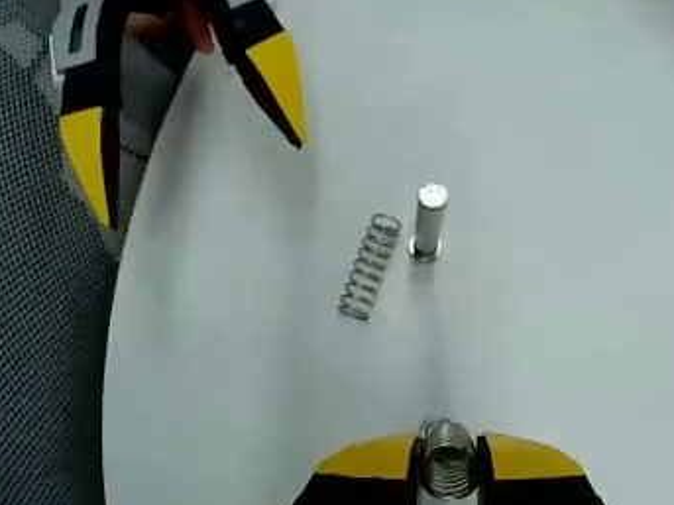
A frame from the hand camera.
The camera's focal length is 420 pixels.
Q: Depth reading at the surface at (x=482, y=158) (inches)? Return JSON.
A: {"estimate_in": 8.9}
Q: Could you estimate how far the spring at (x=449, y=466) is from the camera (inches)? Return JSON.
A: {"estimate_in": 4.1}
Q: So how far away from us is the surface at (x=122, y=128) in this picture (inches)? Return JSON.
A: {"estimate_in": 10.1}
